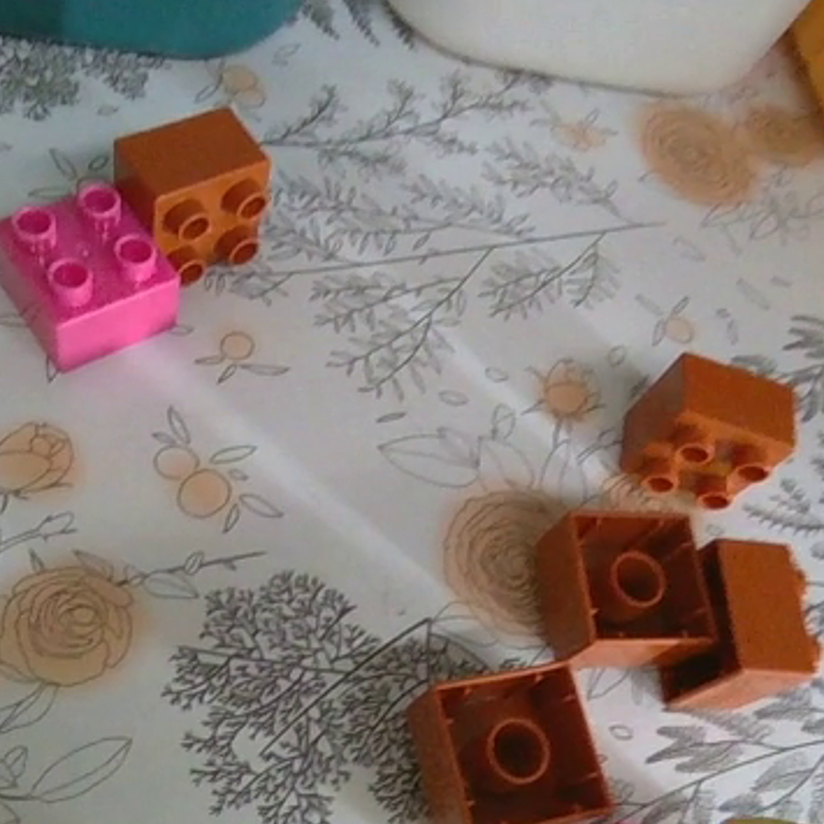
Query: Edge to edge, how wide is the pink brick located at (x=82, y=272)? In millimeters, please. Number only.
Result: 35
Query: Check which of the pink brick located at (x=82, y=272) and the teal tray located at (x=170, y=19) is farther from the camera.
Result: teal tray
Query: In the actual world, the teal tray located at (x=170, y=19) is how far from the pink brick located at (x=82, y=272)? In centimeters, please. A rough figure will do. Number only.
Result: 9
